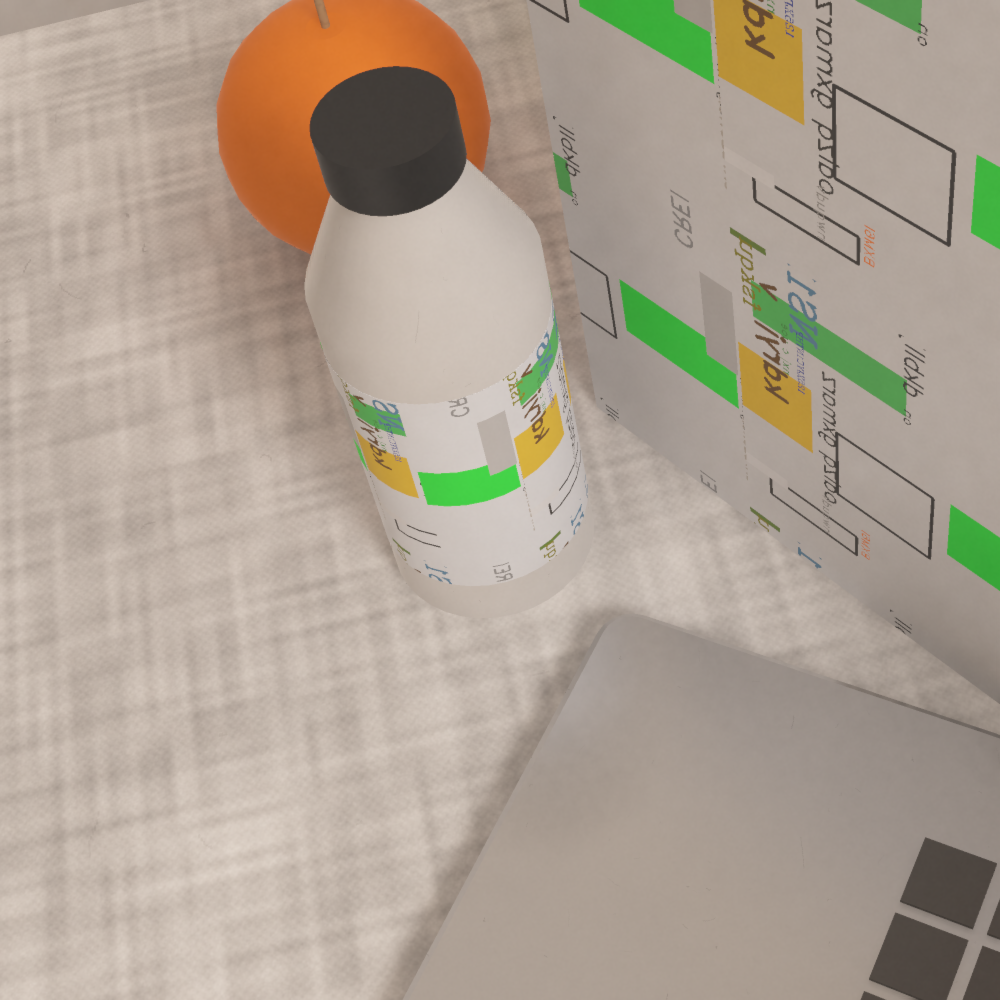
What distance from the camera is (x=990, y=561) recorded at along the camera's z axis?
0.396 meters

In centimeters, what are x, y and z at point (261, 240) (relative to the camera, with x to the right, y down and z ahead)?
(-7.3, -7.9, 56.5)

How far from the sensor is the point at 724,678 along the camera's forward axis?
437 mm

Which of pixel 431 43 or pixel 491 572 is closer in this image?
pixel 491 572

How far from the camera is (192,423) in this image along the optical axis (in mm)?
525

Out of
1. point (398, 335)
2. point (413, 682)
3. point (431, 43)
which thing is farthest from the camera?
point (431, 43)

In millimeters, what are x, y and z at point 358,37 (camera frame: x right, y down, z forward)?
(-38, -126, 503)

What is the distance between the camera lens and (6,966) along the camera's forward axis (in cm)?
43.4

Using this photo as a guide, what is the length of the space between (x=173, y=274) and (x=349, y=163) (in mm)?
210

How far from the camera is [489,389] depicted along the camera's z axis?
1.322 feet

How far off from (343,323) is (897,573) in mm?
143

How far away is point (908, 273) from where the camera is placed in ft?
1.151

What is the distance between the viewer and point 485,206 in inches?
15.23

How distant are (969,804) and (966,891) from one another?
0.070ft

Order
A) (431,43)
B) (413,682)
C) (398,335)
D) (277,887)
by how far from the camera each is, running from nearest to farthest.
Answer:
(398,335) → (277,887) → (413,682) → (431,43)

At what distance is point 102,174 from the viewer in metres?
0.594

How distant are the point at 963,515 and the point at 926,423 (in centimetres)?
2.5

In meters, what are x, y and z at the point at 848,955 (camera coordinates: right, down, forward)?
(0.074, 0.097, 0.392)

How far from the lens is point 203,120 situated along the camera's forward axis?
1.976 ft

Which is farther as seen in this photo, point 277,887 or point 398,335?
point 277,887

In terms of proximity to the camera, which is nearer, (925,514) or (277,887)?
(925,514)

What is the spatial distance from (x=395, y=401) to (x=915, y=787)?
144 millimetres

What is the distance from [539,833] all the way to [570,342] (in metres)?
0.158
